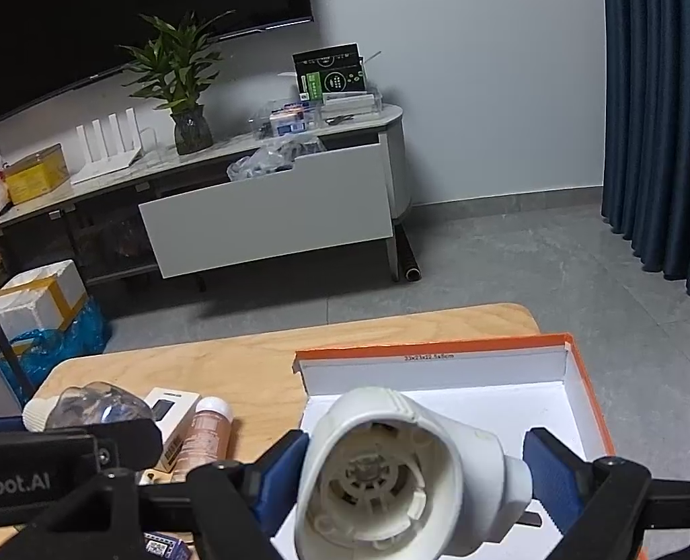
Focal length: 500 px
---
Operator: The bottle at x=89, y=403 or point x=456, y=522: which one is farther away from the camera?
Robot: the bottle at x=89, y=403
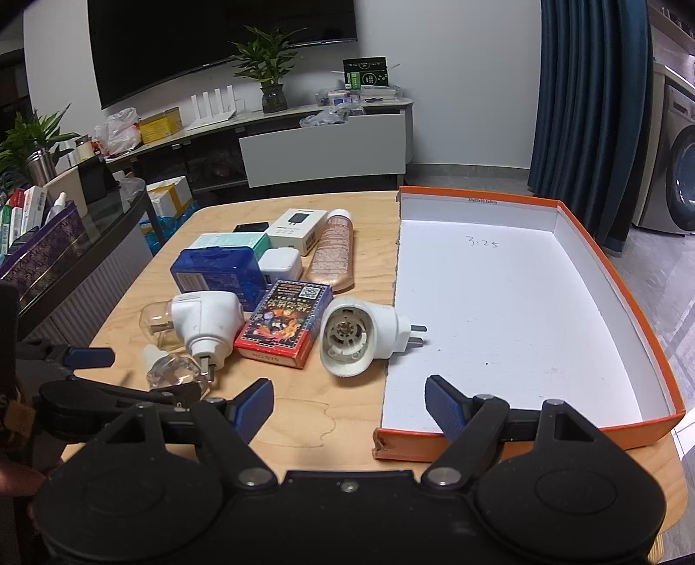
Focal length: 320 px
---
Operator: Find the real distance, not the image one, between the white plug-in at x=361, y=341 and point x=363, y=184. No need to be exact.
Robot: 135cm
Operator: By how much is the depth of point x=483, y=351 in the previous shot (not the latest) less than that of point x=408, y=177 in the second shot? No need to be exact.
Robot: 118cm
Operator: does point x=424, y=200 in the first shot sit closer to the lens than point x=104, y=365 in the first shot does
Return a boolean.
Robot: false
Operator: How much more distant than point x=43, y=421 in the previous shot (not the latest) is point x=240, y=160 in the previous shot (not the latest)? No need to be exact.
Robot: 103cm
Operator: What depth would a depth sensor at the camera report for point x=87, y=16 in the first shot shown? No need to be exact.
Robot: 126cm
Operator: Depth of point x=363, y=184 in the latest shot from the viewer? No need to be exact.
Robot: 145cm
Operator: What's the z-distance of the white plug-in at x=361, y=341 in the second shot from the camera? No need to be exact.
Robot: 23cm
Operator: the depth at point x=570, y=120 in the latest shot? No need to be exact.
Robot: 94cm
